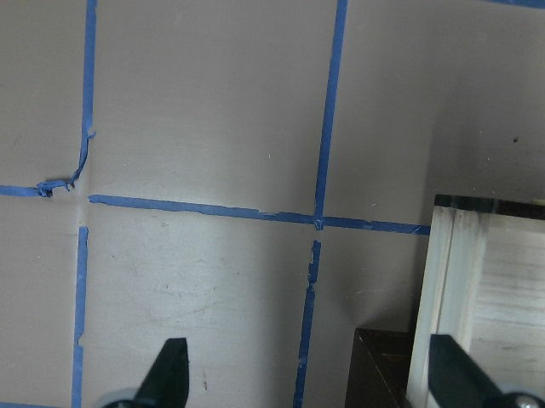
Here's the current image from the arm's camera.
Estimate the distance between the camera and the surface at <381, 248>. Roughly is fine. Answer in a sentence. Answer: I'd say 16 inches.
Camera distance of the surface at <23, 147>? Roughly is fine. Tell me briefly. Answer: Roughly 16 inches from the viewpoint.
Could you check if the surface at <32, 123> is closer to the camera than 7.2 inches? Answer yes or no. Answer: no
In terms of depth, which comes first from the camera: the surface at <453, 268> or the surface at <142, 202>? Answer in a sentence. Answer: The surface at <453, 268> is closer.
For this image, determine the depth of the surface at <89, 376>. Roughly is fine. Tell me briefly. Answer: Close to 17 inches.
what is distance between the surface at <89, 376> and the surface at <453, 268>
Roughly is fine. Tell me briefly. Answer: ~15 inches
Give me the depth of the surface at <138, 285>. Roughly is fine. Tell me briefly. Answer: 16 inches.
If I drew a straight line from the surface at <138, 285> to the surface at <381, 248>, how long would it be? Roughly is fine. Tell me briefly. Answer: Approximately 10 inches.
